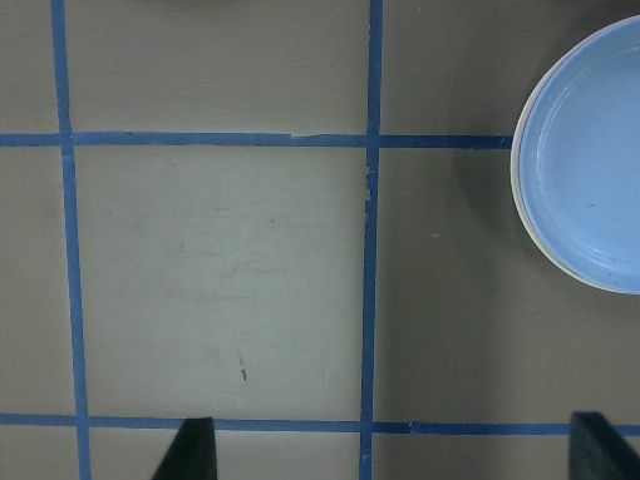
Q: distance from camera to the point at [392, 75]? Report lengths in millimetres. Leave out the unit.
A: 441
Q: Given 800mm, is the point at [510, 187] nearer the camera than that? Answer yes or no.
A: yes
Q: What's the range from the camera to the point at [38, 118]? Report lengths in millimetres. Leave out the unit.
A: 460
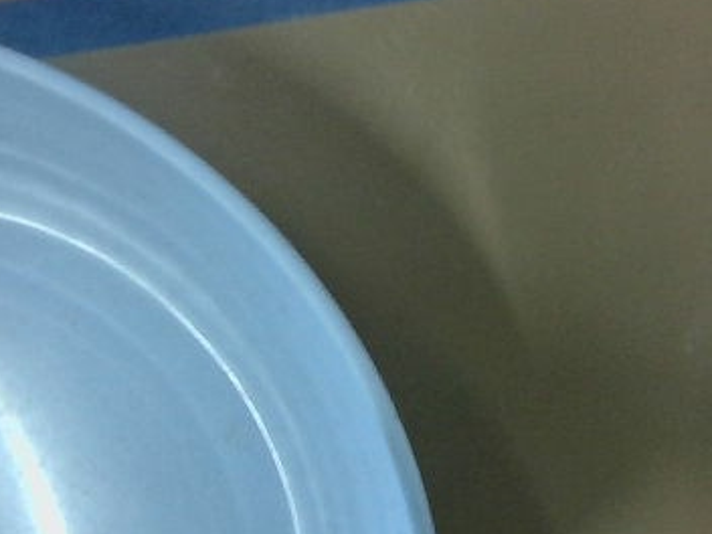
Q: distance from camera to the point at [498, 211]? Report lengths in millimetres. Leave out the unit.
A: 153
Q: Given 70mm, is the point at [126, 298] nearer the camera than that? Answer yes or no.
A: no
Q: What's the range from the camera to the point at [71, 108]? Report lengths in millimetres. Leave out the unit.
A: 157
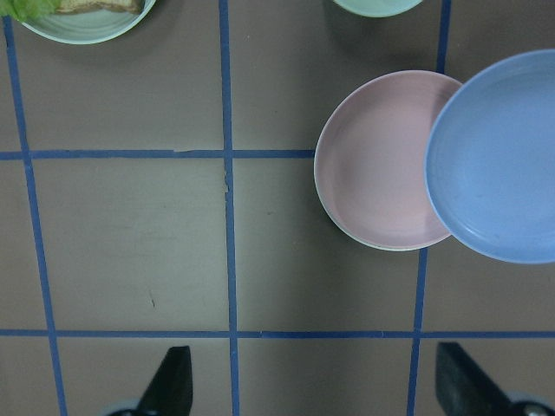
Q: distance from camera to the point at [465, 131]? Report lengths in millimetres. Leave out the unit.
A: 423
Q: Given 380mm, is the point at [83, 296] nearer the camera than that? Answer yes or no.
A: no
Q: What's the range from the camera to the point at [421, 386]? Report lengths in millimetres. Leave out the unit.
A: 547
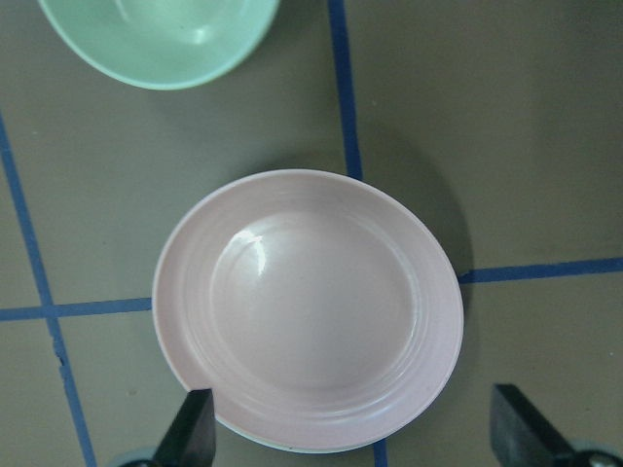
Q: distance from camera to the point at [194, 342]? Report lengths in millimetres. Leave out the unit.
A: 321
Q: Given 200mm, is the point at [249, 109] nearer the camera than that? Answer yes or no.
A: no
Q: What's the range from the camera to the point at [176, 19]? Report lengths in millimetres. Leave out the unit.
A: 281
